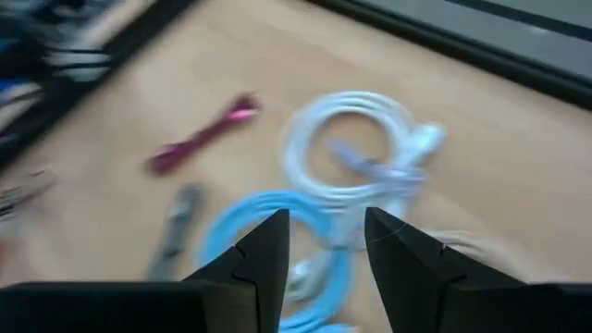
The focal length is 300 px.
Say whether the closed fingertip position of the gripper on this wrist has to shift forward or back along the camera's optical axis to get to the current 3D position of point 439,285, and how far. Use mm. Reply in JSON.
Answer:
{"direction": "back", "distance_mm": 50}

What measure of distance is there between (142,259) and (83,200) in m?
0.14

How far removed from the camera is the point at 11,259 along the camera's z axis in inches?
15.36

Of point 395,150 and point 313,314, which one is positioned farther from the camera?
point 395,150

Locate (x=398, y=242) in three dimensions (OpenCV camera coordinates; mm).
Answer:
(26, 19, 76)

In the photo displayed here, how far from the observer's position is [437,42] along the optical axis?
362mm

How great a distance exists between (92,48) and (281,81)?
1.237 ft

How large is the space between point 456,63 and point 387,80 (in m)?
0.08

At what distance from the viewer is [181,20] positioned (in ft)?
1.78

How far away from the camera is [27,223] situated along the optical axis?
16.23 inches

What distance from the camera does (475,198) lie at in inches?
11.19

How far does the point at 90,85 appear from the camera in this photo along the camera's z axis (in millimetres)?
503

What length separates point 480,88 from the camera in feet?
1.09

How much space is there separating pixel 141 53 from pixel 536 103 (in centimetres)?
58.7

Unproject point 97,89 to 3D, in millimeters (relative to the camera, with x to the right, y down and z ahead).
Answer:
(-344, -136, 510)

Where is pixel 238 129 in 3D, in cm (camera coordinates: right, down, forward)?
(-7.8, -5.2, 39.3)

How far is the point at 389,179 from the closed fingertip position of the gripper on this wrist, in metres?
0.20

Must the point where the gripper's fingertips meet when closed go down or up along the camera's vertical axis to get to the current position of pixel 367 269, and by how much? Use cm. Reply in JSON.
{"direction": "down", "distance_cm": 7.6}

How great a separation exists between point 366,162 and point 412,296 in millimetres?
261

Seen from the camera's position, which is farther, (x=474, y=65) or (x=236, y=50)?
(x=236, y=50)

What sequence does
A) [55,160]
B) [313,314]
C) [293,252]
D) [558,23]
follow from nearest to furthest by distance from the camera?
1. [313,314]
2. [293,252]
3. [558,23]
4. [55,160]

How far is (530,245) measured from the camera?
0.841 feet

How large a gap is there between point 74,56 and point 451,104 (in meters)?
0.58

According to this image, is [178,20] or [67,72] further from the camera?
[178,20]

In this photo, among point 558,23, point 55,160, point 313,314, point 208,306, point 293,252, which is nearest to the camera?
point 208,306

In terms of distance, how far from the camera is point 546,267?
247 millimetres

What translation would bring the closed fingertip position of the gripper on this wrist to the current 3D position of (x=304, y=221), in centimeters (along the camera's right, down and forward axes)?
(-0.3, 3.4, 18.9)
